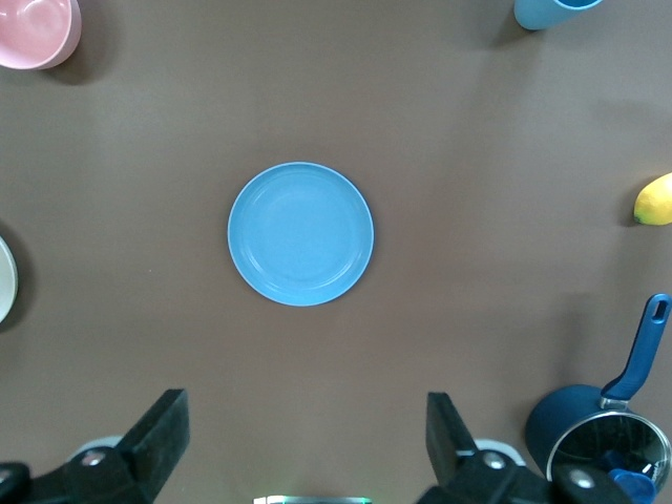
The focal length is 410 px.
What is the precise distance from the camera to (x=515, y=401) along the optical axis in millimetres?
625

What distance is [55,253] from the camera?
1.912 ft

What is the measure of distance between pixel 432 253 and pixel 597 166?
25.4 cm

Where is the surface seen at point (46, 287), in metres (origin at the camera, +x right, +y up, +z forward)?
(-0.430, -0.049, 0.593)

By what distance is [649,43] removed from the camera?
520 millimetres

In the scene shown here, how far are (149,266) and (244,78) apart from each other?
0.295m

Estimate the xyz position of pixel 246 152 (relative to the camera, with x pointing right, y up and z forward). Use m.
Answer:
(-0.126, 0.137, 0.552)

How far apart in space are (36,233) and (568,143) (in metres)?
0.756

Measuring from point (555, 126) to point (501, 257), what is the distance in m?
0.190

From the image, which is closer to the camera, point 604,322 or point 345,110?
point 345,110

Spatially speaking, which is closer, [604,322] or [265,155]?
[265,155]

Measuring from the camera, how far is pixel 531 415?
0.625 meters

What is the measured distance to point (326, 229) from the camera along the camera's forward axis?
0.565m

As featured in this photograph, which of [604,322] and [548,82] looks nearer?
[548,82]

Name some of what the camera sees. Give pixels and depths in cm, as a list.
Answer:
- beige plate (5, 278): 57.8 cm

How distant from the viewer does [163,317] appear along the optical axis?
60.1 centimetres

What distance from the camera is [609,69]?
1.728ft

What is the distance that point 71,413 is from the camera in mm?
636
